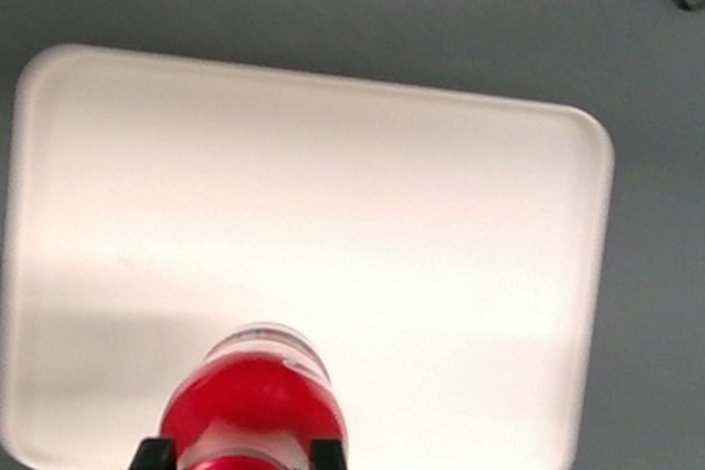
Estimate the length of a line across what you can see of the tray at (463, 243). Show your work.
Real span ≈ 39.0 cm
Edge pixels: (3, 254), (592, 316)
Apparent span = sqrt((592 - 3)^2 + (316 - 254)^2) = 592 px
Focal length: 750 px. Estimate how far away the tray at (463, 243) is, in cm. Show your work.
Depth = focal length * real span / apparent span = 750 * 39.0 / 592 = 49.4 cm
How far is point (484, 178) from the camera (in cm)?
49.2
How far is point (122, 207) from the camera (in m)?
0.46
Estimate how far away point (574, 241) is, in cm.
50.3
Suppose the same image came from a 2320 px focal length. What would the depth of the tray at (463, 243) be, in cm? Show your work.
Depth = focal length * real span / apparent span = 2320 * 39.0 / 592 = 152.8 cm
